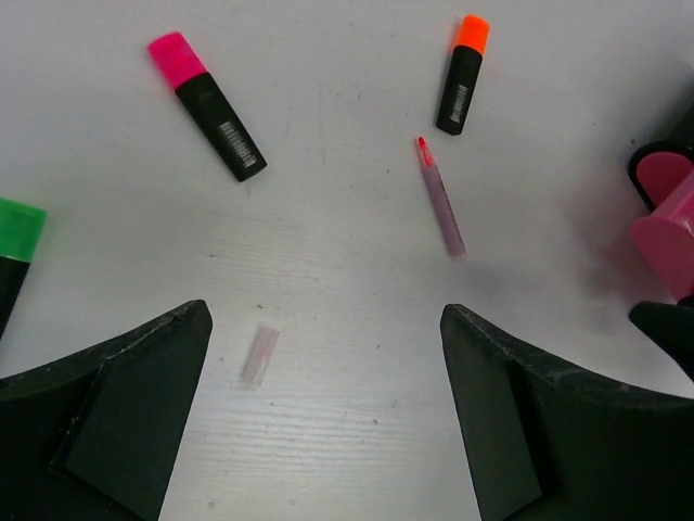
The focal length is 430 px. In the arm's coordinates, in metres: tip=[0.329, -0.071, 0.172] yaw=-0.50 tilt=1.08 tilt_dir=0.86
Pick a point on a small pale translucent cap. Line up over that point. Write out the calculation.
Small pale translucent cap: pixel (259, 354)
Where the gripper would land: (249, 321)
Gap right in the image ≈ 0.008 m
Gap up in the image ≈ -0.023 m
Image right, in the arm's axes = (cos(yaw), sin(yaw)) = (cos(-0.50), sin(-0.50)) = (0.878, -0.479)
Image up, in the arm's axes = (-sin(yaw), cos(yaw)) = (0.479, 0.878)
Move = gap right × image right + gap up × image up = 0.008 × (0.878, -0.479) + (-0.023) × (0.479, 0.878) = (-0.004, -0.024) m
Target = tip + move = (0.329, -0.071) + (-0.004, -0.024) = (0.325, -0.095) m
Distance to move = √((-0.004)² + (-0.024)²) = 0.024 m
Already lined up (within 0.02 m)? 0.024 ≥ 0.02, so no
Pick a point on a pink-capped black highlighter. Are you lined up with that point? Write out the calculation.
Pink-capped black highlighter: pixel (206, 105)
Where the gripper would land: (249, 321)
Gap right in the image ≈ -0.037 m
Gap up in the image ≈ 0.139 m
Image right, in the arm's axes = (cos(yaw), sin(yaw)) = (cos(-0.50), sin(-0.50)) = (0.878, -0.479)
Image up, in the arm's axes = (-sin(yaw), cos(yaw)) = (0.479, 0.878)
Move = gap right × image right + gap up × image up = -0.037 × (0.878, -0.479) + 0.139 × (0.479, 0.878) = (0.034, 0.140) m
Target = tip + move = (0.329, -0.071) + (0.034, 0.140) = (0.363, 0.069) m
Distance to move = √(0.034² + 0.140²) = 0.144 m
Lined up (within 0.02 m)? 0.144 ≥ 0.02, so no
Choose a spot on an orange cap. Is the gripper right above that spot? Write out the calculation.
Orange cap: pixel (472, 34)
Where the gripper would land: (249, 321)
Gap right in the image ≈ 0.173 m
Gap up in the image ≈ 0.244 m
Image right, in the arm's axes = (cos(yaw), sin(yaw)) = (cos(-0.50), sin(-0.50)) = (0.878, -0.479)
Image up, in the arm's axes = (-sin(yaw), cos(yaw)) = (0.479, 0.878)
Move = gap right × image right + gap up × image up = 0.173 × (0.878, -0.479) + 0.244 × (0.479, 0.878) = (0.269, 0.131) m
Target = tip + move = (0.329, -0.071) + (0.269, 0.131) = (0.598, 0.060) m
Distance to move = √(0.269² + 0.131²) = 0.299 m
Lined up (within 0.02 m)? 0.299 ≥ 0.02, so no
